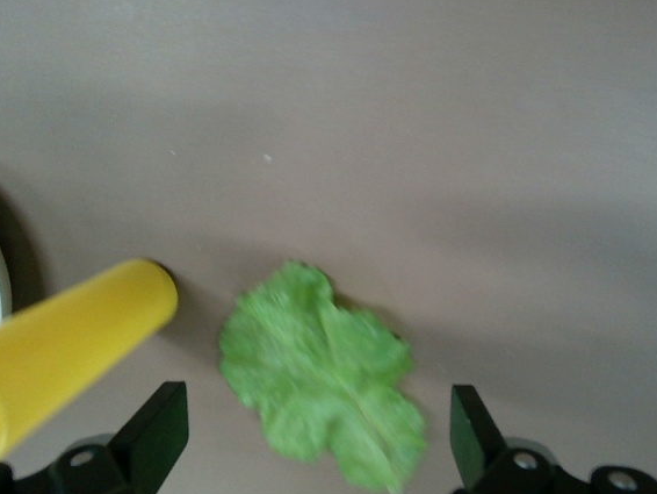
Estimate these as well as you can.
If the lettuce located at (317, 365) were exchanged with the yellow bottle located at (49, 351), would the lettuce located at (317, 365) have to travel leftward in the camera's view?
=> Yes.
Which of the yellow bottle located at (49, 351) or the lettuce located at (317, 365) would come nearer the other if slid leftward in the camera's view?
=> The lettuce.
